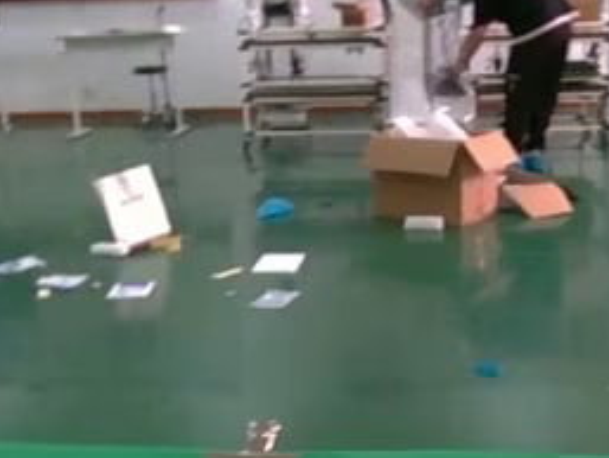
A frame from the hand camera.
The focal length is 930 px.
- Seen from the camera, which is farther off, the point at x=489, y=383 or the point at x=155, y=117?
- the point at x=155, y=117
- The point at x=69, y=252 or the point at x=558, y=350, farther from camera?
- the point at x=69, y=252
- Report the depth value at the point at x=418, y=319.
- 11.0 ft
- Where along the depth axis is the point at x=176, y=421, counting from the camera?
- 8.5 ft
